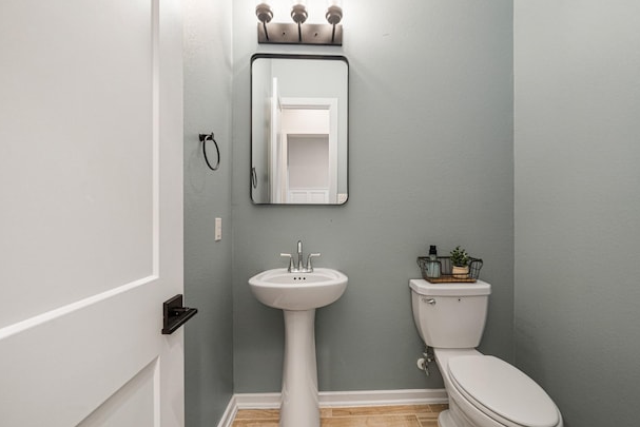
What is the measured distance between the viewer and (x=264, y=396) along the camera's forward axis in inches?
62.2

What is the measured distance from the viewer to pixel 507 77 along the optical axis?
5.45 feet

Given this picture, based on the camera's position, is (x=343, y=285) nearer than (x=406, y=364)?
Yes

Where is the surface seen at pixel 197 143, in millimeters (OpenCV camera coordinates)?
(-494, -281, 1127)

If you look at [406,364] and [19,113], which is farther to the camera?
[406,364]

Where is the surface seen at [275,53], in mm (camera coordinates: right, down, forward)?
(-254, -925, 1606)

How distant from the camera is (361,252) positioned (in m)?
1.62

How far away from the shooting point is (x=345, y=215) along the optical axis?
1.62 metres

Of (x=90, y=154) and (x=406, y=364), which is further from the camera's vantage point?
(x=406, y=364)

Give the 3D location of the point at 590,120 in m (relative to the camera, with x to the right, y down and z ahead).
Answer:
(1.18, -0.40, 1.19)

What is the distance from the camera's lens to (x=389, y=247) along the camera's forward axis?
1620 mm

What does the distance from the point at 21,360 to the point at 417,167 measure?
1.66 metres

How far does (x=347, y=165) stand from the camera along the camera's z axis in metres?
1.61

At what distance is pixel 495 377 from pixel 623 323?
0.52 m

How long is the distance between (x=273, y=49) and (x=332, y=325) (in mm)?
1645

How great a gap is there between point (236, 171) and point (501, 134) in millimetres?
1597

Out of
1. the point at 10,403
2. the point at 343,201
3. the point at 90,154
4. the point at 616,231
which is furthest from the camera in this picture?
the point at 343,201

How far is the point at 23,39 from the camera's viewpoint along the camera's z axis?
333mm

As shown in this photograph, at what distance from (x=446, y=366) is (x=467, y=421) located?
0.20 metres

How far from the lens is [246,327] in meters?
1.60

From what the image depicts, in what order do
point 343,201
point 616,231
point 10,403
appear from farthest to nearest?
point 343,201
point 616,231
point 10,403

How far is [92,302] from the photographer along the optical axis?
41 centimetres

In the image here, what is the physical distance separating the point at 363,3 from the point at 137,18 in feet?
4.89
